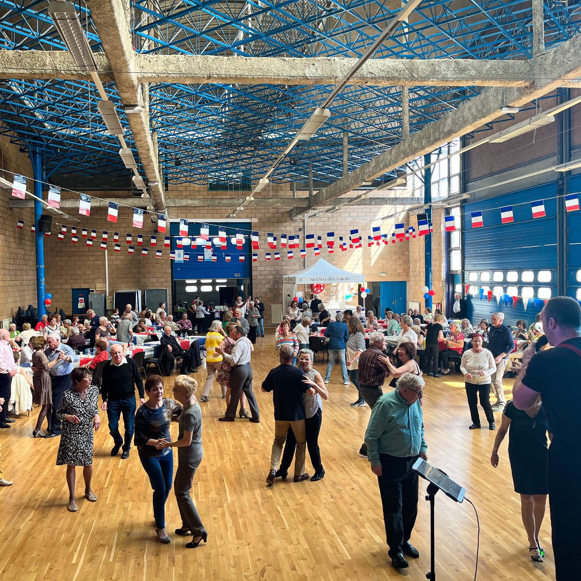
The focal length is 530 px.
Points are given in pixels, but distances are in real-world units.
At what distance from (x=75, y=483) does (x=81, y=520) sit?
70 centimetres

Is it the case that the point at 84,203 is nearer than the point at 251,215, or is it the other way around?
the point at 84,203

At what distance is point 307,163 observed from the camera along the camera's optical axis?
19.5 m

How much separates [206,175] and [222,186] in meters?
0.95

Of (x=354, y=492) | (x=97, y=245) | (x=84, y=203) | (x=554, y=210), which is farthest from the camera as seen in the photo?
(x=97, y=245)

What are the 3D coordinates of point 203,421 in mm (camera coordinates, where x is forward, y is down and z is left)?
(7918, 1941, 1288)

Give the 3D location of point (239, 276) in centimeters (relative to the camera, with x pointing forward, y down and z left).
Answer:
(2345, -63, 224)

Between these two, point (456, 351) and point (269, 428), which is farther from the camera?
point (456, 351)

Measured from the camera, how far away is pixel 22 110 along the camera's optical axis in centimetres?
1407

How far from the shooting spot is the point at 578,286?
12.9 m

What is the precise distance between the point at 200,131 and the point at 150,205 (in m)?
2.98

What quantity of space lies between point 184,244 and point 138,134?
773 cm

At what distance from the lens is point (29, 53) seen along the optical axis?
21.6 ft

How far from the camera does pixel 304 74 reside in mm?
6961

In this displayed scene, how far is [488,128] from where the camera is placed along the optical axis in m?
15.6

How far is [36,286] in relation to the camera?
19656mm

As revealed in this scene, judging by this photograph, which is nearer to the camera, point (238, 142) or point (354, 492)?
point (354, 492)

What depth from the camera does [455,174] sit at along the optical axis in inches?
758

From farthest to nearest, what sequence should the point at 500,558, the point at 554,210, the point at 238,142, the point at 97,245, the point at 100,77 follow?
1. the point at 97,245
2. the point at 238,142
3. the point at 554,210
4. the point at 100,77
5. the point at 500,558

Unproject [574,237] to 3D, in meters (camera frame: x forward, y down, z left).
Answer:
(13.15, -1.29, -7.00)

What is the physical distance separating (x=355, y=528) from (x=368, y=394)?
182 centimetres

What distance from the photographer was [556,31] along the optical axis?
1087cm

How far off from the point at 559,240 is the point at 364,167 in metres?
5.31
